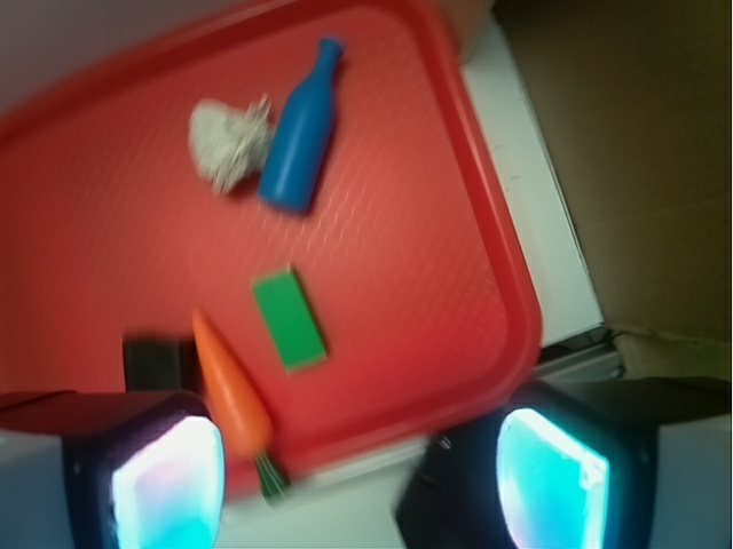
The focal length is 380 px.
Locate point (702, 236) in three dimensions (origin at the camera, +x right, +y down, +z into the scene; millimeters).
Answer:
(170, -21, 165)

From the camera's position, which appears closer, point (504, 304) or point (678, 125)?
point (678, 125)

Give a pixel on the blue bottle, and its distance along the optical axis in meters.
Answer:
[298,143], 0.241 meters

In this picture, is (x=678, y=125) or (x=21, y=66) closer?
(x=678, y=125)

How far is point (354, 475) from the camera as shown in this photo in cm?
26.7

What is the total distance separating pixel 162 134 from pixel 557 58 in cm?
26.6

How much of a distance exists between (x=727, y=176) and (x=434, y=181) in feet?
0.519

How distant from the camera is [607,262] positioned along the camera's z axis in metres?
0.242

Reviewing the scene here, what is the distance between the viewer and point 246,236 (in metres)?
0.263

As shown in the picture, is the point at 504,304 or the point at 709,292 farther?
the point at 504,304

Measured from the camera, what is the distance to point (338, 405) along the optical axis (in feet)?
0.864

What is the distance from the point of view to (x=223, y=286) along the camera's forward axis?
0.866 feet

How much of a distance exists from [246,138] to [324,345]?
14.5 cm

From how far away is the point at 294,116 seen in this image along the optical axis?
240mm

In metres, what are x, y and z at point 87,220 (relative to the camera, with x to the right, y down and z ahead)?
(-0.190, -0.044, 0.265)

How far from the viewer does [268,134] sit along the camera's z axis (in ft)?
0.810

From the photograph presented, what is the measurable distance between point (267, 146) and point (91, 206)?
13.9 centimetres

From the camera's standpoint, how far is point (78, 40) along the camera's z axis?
26.0 centimetres
